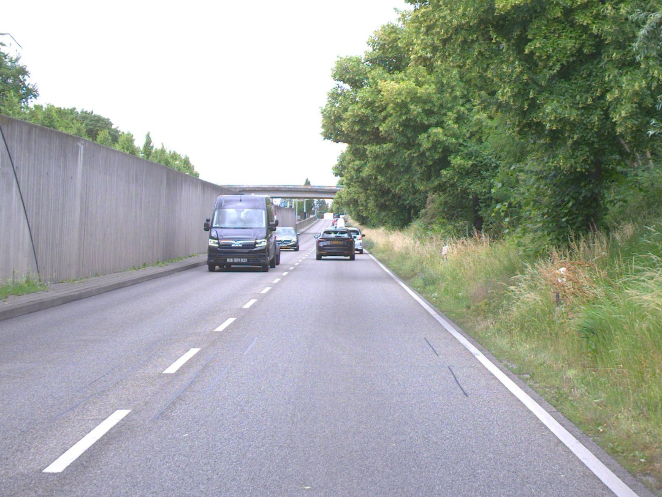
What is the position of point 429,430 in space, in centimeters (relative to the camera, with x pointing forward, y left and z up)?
(1092, -74, -136)

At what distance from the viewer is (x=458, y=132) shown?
1583 inches

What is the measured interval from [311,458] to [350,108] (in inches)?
1352

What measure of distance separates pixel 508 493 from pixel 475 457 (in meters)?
1.24

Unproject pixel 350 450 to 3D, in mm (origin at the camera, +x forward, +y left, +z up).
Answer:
(9914, -132, -1371)

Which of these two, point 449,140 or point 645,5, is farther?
point 449,140

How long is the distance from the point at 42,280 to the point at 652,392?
18.0m

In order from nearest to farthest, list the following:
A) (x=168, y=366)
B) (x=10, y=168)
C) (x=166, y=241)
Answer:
(x=168, y=366), (x=10, y=168), (x=166, y=241)

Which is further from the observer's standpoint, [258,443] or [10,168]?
[10,168]

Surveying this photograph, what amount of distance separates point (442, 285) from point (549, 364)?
19.2 m

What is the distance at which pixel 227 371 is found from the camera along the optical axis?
15.3 metres

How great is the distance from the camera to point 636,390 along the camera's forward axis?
13.1m

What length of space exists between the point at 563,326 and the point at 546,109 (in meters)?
5.03

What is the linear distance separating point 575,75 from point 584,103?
1259mm

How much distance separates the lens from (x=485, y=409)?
12164mm

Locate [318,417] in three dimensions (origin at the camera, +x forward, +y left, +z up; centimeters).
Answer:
(1157, 10, -134)

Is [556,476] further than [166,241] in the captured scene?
No

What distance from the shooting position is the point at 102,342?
1865 cm

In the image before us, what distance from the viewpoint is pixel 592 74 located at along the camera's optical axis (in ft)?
70.8

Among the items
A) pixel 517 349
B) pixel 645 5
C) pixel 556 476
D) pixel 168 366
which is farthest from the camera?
pixel 645 5

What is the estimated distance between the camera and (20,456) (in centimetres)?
960

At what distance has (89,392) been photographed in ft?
43.3

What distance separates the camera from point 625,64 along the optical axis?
2111cm
